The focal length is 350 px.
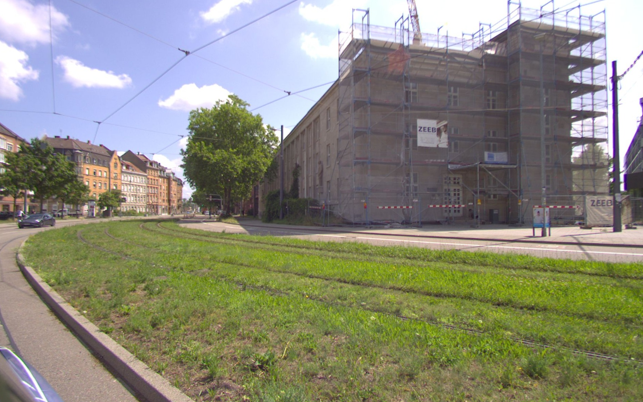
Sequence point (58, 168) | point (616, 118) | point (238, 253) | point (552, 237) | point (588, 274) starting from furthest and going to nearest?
point (58, 168)
point (616, 118)
point (552, 237)
point (238, 253)
point (588, 274)

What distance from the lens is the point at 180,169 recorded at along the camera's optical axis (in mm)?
49193

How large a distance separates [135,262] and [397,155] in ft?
61.2

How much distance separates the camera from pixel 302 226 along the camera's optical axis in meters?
27.9

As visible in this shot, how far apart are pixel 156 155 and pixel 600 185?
3425 centimetres

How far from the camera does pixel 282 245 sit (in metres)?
14.5

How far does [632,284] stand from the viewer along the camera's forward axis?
21.6ft

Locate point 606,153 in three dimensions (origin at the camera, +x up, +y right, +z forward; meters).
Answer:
(3.57, 21.89, 27.81)

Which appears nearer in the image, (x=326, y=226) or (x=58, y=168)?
(x=326, y=226)

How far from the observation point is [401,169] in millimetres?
25647

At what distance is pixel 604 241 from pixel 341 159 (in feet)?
52.7

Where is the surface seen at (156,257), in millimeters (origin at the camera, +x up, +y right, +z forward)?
(-1671, -5025, 10671)

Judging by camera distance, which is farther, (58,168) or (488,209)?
(58,168)

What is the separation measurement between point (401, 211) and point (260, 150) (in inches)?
1148

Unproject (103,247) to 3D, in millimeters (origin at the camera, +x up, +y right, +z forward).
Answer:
(-1801, -8607, 13795)

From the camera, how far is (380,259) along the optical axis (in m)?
10.2

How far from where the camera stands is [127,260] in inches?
394

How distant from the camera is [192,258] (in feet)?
35.4

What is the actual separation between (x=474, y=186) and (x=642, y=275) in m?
21.1

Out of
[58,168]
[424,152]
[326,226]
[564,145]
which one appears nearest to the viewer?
[326,226]

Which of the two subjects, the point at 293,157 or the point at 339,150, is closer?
the point at 339,150

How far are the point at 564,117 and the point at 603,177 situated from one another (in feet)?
17.6

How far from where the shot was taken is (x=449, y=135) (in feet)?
84.5
